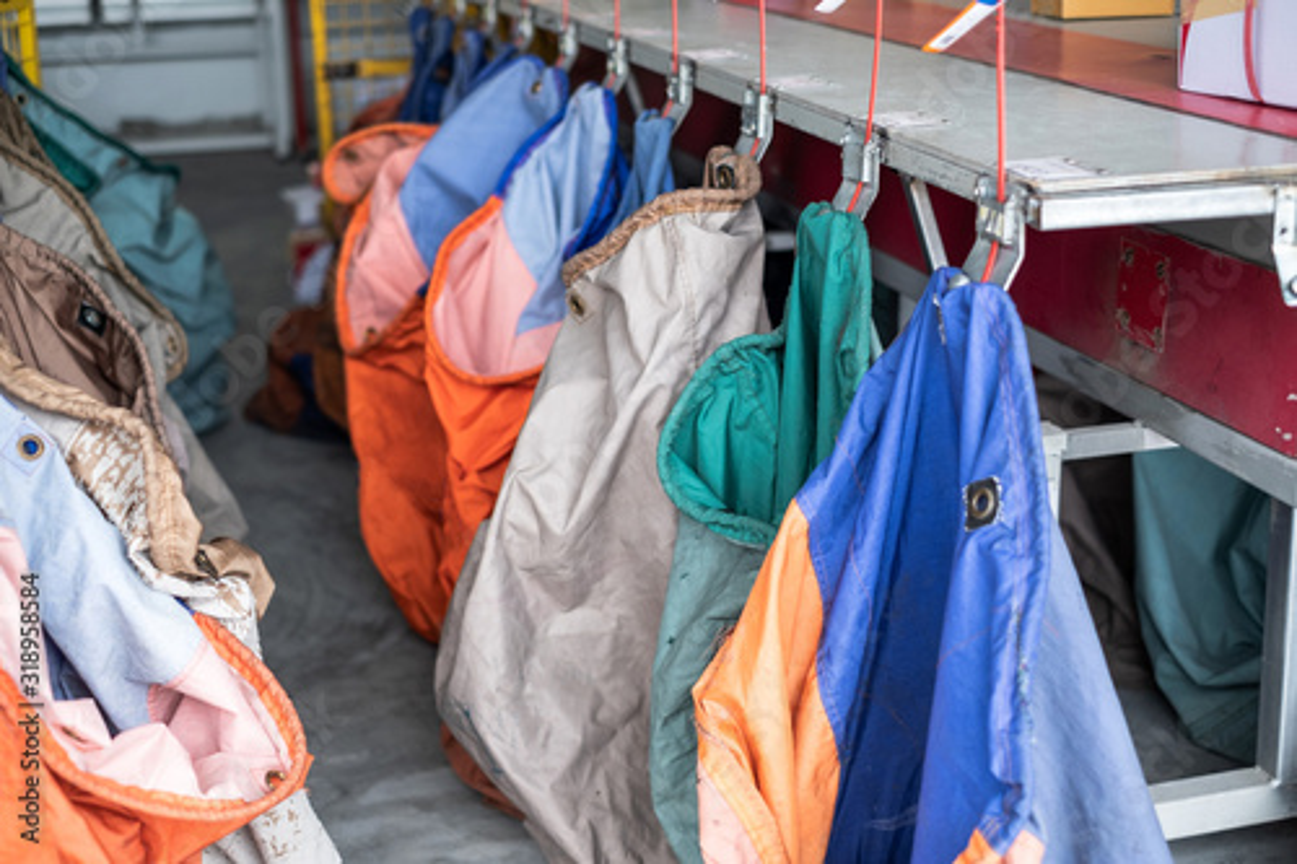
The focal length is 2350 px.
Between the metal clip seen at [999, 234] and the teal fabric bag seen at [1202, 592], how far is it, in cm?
It comes to 148.5 cm.
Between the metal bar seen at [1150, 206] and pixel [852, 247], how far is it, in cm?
It comes to 54.1 cm.
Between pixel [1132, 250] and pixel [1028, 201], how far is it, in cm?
It comes to 59.7 cm.
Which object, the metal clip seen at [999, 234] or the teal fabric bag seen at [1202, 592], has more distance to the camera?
My answer is the teal fabric bag.
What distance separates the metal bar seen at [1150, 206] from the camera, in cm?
It's roughly 254.3 cm from the lens.
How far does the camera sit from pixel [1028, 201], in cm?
Pixel [1028, 201] sits about 254.6 cm away.
